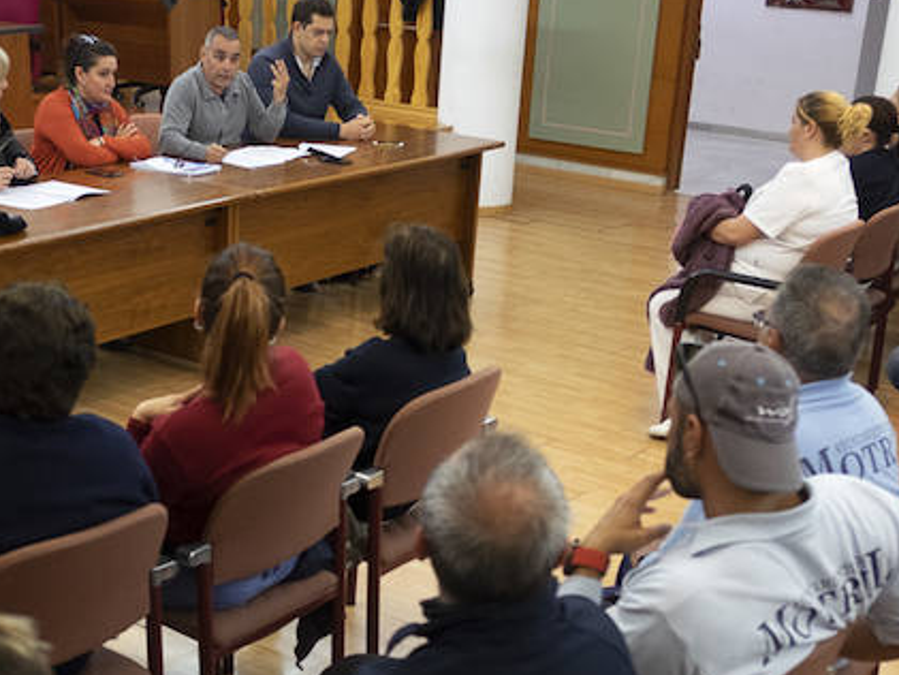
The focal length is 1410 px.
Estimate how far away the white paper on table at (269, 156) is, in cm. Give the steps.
Edges: (223, 157), (307, 155)
Physical size ≈ 35.8 cm
Size in pixels = √((307 - 223)² + (157 - 155)²) = 84 px
Distance = focal length · physical size / size in pixels = 1410 · 35.8 / 84 = 600.9 cm
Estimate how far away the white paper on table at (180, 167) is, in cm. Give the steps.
Edges: (137, 161), (219, 172)
Physical size ≈ 34.0 cm
Size in pixels = √((219 - 137)² + (172 - 161)²) = 83 px
Distance = focal length · physical size / size in pixels = 1410 · 34.0 / 83 = 577.6 cm
